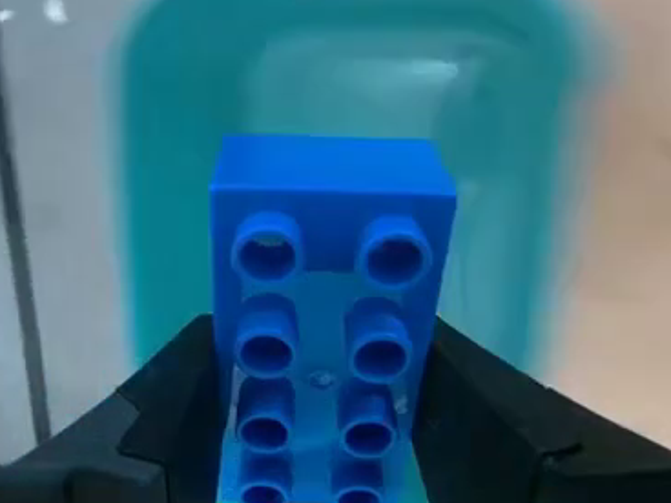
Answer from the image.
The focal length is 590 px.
**the blue block located at x=325, y=341 further than 4.3cm from cam**
Yep

**What depth does the camera see the spot at pixel x=92, y=206 at (centimetres)?**
133.1cm or so.

**what is distance between the spot at pixel x=237, y=245 and the blue block located at x=325, y=341
Use centimetres.**
Looks like 2.2cm.

**Check: the spot at pixel x=192, y=77 nearer than 40cm to camera?**
Yep

